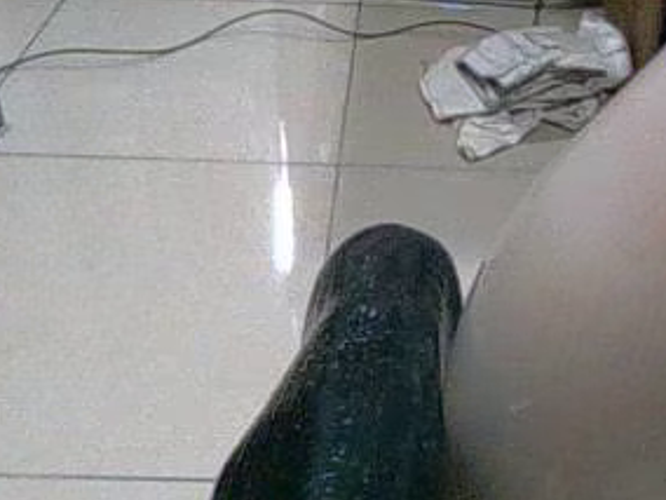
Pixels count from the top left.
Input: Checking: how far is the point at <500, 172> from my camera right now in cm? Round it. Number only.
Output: 123
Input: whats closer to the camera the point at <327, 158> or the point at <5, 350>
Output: point at <5, 350>
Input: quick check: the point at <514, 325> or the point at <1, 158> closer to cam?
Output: point at <514, 325>
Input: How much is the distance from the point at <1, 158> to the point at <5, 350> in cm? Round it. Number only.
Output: 36
